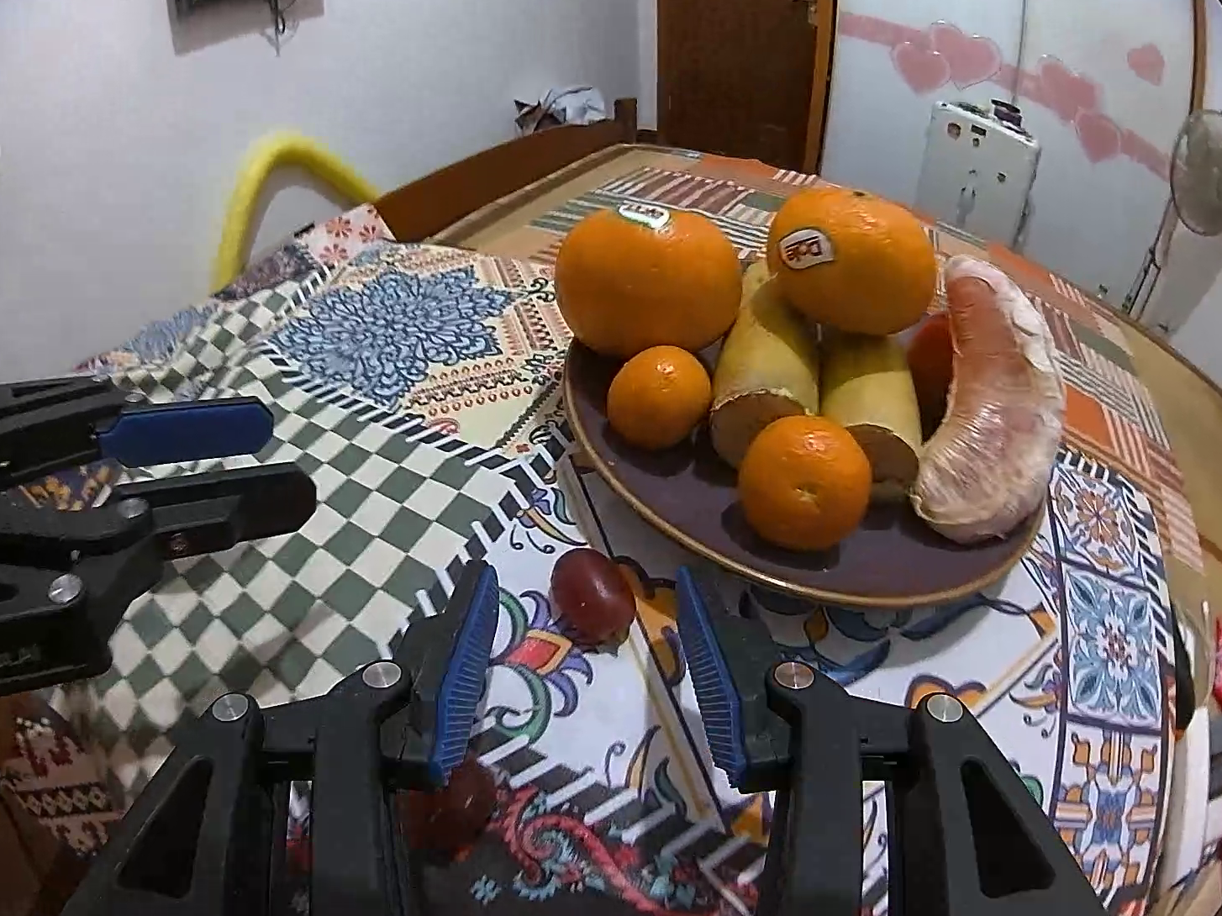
Prompt: Which horizontal direction in the image must a gripper holding the small red fruit at (594, 597) go to deliver it to the wrapped pink wedge, left or right?
Response: right

Prompt: Is the x-value of the small red fruit at (594, 597) larger than that of the wrapped pink wedge in the image?
Response: no

Prompt: Suppose the plate at (850, 567) gets nudged to the left in the picture; would it end up more centred?
Response: yes

